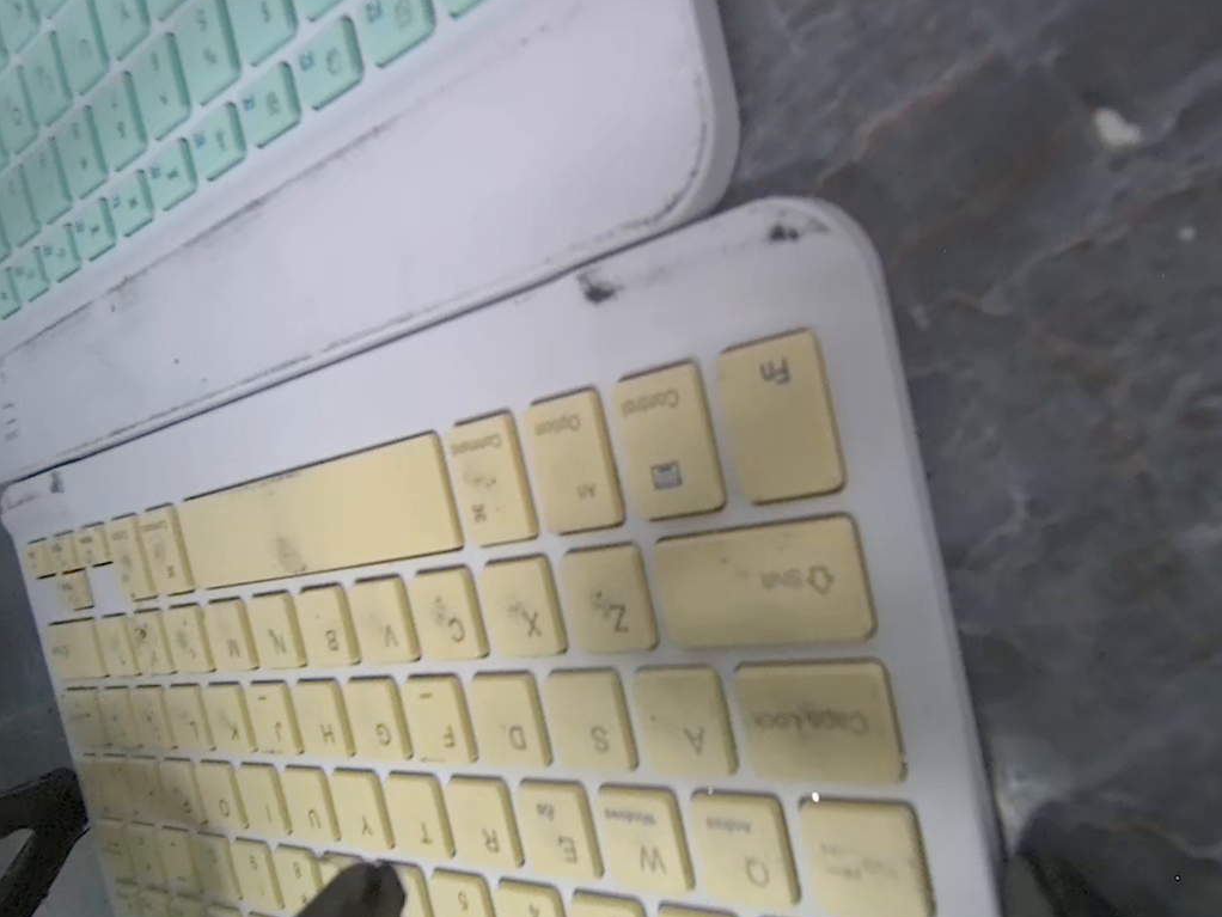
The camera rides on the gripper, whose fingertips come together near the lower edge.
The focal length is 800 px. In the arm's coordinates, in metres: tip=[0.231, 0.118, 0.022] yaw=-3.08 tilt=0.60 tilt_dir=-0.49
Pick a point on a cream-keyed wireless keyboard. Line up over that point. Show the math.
Cream-keyed wireless keyboard: at (506, 612)
Spot straight below the gripper: (763, 832)
Error right in the image ≈ -0.044 m
Error up in the image ≈ 0.021 m
Image right, in the arm's axes = (cos(yaw), sin(yaw)) = (cos(-3.08), sin(-3.08)) = (-0.998, -0.062)
Image up, in the arm's axes = (-sin(yaw), cos(yaw)) = (0.062, -0.998)
Move = error right · image right + error up · image up = -0.044 · (-0.998, -0.062) + 0.021 · (0.062, -0.998) = (0.045, -0.018) m
Goal = tip + move = (0.231, 0.118) + (0.045, -0.018) = (0.276, 0.100) m
Distance to move = √(0.045² + (-0.018)²) = 0.048 m
Lined up before moving (within 0.02 m)? 0.048 ≥ 0.02, so no
